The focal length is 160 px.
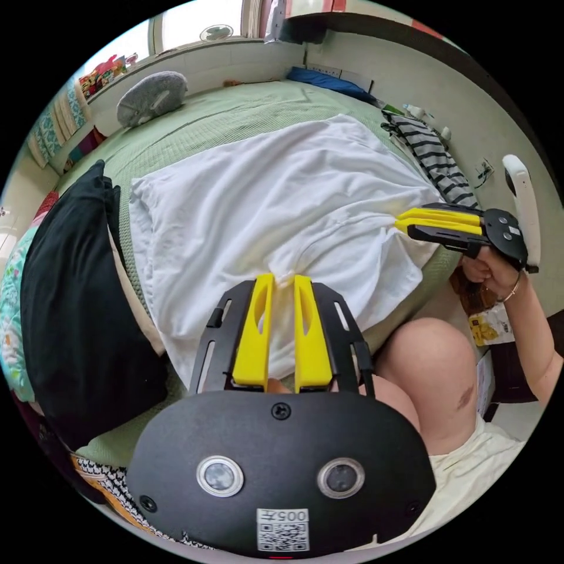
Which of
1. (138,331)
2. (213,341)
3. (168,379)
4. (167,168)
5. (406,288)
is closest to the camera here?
(213,341)

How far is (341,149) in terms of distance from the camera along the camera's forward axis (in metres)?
0.248

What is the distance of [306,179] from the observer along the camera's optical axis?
0.730 ft

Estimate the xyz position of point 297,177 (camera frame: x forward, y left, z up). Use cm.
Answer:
(22.1, -2.2, 16.7)

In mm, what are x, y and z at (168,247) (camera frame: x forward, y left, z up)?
(181, 150, 51)

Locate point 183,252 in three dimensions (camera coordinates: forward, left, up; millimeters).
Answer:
(187, 129, 44)

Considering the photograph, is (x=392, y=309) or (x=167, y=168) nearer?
(x=392, y=309)

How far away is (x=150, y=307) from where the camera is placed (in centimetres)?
15.7

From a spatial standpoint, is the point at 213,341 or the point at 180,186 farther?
the point at 180,186

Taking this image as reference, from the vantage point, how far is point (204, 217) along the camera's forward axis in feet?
0.626

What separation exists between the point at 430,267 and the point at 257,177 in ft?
1.075

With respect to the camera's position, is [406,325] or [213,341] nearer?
[213,341]

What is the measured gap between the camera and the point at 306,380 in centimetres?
6.2

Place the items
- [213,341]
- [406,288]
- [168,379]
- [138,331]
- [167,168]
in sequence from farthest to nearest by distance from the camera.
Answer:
[167,168] > [406,288] > [168,379] > [138,331] > [213,341]

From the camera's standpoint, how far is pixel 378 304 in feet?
0.607

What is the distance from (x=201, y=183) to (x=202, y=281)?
153mm

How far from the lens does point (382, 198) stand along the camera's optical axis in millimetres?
216

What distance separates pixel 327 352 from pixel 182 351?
16.3cm

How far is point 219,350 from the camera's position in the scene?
2.78 inches

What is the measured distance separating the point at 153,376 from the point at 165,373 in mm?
16

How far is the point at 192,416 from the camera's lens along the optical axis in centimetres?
4.1

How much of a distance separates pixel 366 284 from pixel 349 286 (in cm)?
2.3

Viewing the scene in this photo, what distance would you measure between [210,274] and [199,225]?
67 mm
